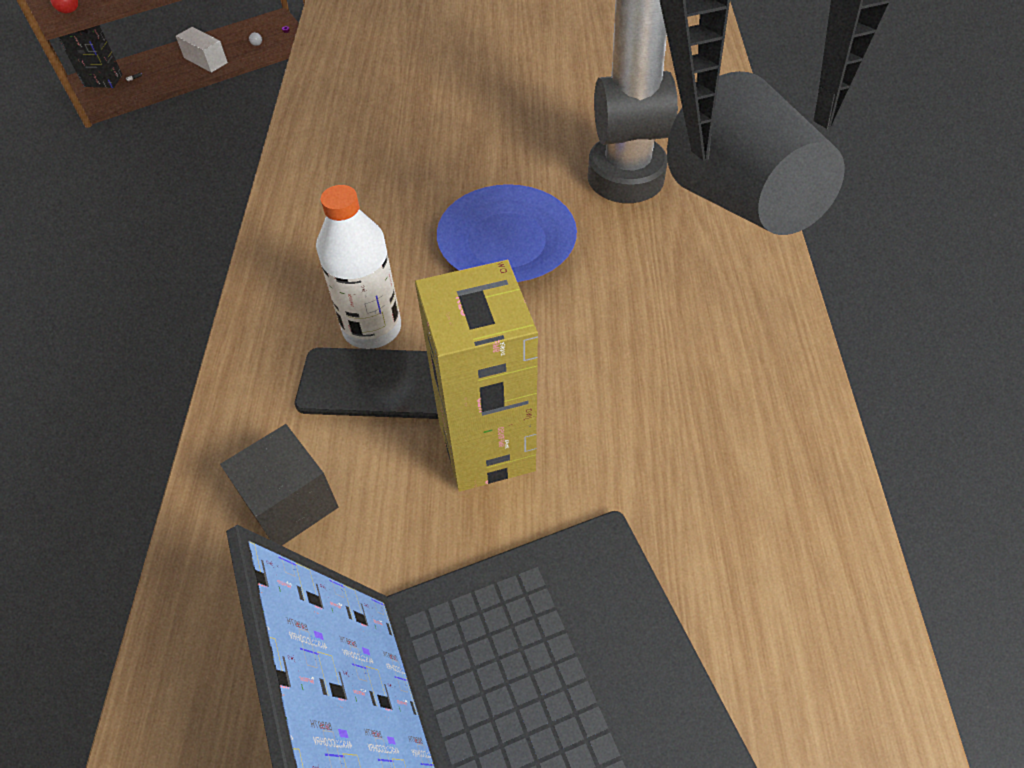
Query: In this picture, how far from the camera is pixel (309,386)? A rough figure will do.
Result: Along the camera's viewing axis, pixel (309,386) is 74 cm out.
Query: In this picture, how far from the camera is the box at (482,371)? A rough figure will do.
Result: Along the camera's viewing axis, the box at (482,371) is 55 cm out.
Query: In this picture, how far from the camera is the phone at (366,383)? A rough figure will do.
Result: Along the camera's viewing axis, the phone at (366,383) is 74 cm out.
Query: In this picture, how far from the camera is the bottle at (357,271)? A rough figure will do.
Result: Along the camera's viewing axis, the bottle at (357,271) is 69 cm out.
